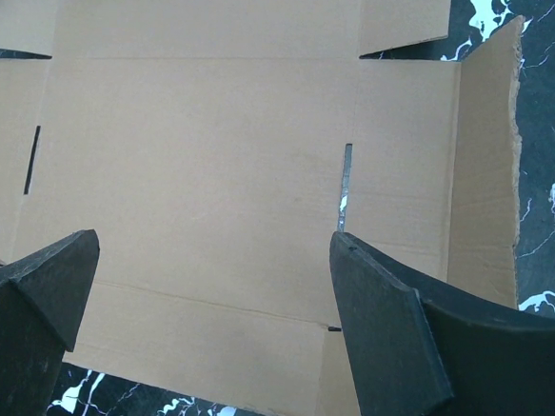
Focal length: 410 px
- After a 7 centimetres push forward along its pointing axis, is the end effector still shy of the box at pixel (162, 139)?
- Yes.
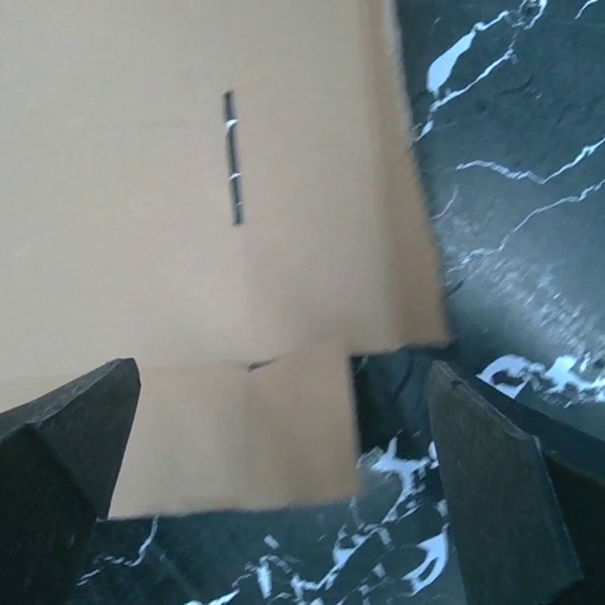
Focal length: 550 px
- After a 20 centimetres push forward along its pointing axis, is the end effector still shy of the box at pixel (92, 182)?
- No.
